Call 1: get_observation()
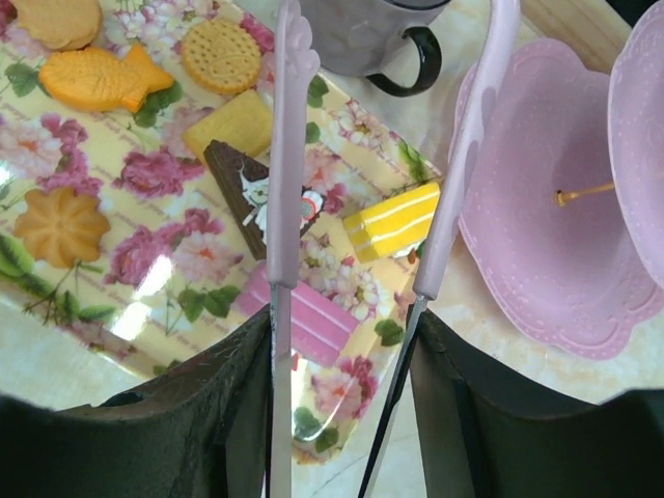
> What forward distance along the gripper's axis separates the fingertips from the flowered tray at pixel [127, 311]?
Close to 5.2 cm.
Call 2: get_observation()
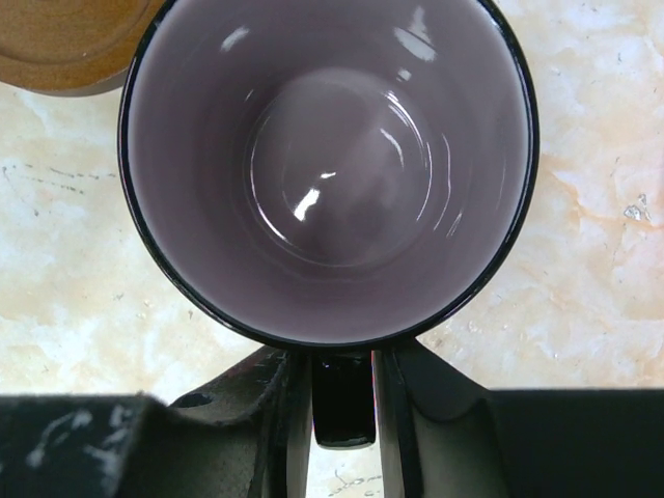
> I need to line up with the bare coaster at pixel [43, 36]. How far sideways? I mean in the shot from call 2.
11.7 cm left, more or less.
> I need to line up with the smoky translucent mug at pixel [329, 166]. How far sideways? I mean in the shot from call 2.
That's 0.6 cm left.
